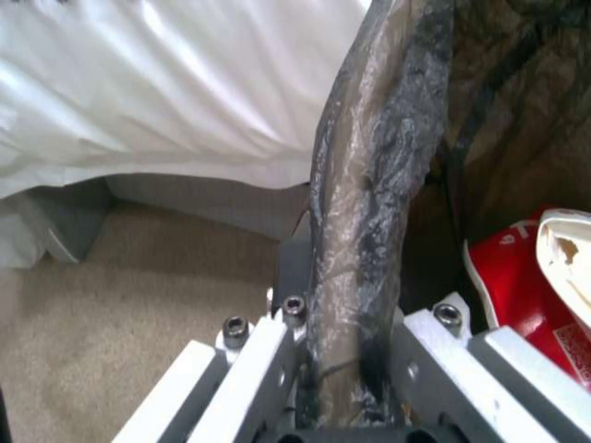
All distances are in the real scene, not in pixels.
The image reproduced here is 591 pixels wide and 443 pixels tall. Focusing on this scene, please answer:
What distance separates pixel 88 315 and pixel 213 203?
0.298 m

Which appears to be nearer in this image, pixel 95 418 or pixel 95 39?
pixel 95 39

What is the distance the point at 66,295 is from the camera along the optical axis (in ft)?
2.019

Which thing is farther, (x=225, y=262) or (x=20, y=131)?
(x=225, y=262)

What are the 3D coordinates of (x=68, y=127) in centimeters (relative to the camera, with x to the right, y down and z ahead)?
(-27.8, -8.9, 36.7)

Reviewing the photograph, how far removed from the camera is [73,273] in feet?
2.108

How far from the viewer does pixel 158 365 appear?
54.9 centimetres

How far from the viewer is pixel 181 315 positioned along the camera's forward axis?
0.595m

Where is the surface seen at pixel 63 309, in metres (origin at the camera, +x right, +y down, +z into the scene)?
(-0.464, 0.132, 0.600)

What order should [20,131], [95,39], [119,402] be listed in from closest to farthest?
[95,39] → [20,131] → [119,402]

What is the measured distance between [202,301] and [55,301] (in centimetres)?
30.4

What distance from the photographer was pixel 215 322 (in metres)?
0.585

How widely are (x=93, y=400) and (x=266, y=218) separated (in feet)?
1.304

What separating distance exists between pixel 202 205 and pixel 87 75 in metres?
0.399

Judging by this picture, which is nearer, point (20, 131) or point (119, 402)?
point (20, 131)

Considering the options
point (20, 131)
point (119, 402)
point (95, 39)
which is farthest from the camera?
point (119, 402)

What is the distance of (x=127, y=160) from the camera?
43.7 cm

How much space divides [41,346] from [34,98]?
1.320 feet

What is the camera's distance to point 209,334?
0.572m

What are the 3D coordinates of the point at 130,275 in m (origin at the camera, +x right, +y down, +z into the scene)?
(-0.352, 0.084, 0.642)

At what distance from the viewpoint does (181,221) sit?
714 millimetres

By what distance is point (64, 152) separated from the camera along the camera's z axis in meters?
0.406

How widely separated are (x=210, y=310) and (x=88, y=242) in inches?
12.73
